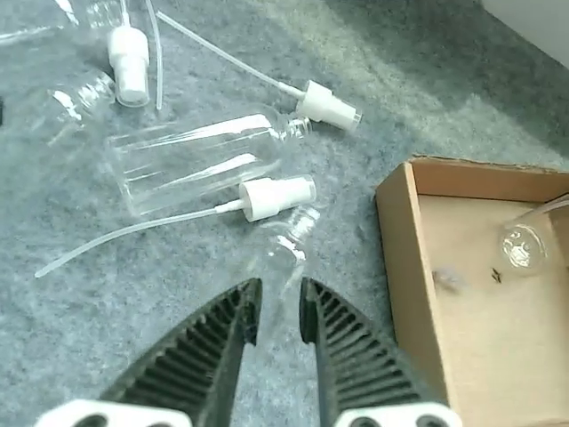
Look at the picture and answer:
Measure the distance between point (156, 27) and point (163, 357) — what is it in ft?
0.802

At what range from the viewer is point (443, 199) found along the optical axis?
27.6 centimetres

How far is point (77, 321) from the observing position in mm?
191

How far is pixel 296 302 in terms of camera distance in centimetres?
22.4

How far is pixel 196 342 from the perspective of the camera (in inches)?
3.60

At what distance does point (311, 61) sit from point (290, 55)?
0.053 ft

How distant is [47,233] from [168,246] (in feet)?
0.191

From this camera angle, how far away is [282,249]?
233 mm

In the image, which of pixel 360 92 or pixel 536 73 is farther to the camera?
pixel 536 73

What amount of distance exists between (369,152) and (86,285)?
0.189 metres

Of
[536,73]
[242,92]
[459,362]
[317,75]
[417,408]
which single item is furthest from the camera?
[536,73]

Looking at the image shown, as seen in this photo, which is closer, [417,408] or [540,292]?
[417,408]

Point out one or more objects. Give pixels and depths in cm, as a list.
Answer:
- cardboard box [399,258]: 22.8 cm

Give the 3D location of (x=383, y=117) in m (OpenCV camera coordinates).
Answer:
(0.064, -0.070, 0.290)

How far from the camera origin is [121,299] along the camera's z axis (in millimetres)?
200

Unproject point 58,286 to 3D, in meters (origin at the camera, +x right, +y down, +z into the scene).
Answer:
(-0.114, 0.035, 0.194)

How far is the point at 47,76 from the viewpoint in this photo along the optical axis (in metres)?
0.231

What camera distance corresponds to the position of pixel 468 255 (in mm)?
265
